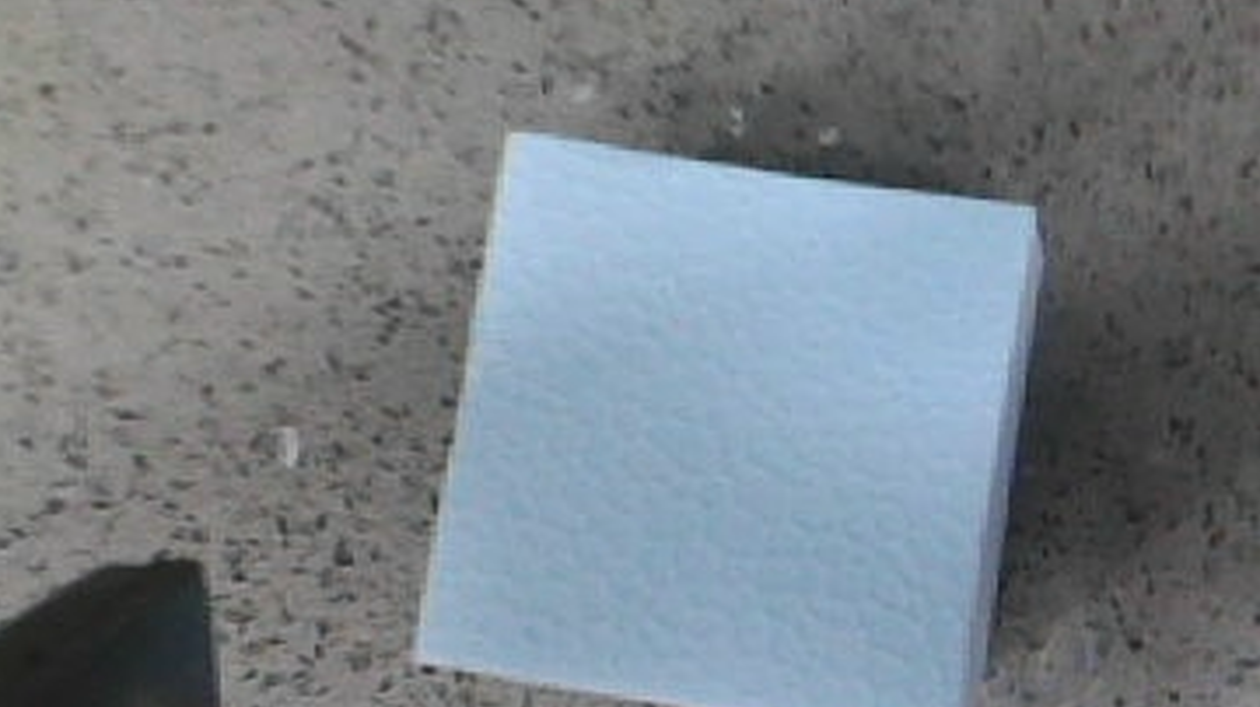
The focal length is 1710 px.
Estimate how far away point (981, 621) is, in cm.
20.4
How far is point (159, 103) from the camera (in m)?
0.26
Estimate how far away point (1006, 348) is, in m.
0.18
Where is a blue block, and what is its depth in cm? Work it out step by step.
Location: (729, 470)
Opposite edges: (463, 394), (1005, 485)
Apparent span = sqrt((1005 - 463)**2 + (485 - 394)**2) = 550 px
Physical span ~ 6.0 cm
Depth = focal length * physical span / apparent span = 1710 * 6.0 / 550 = 18.7 cm
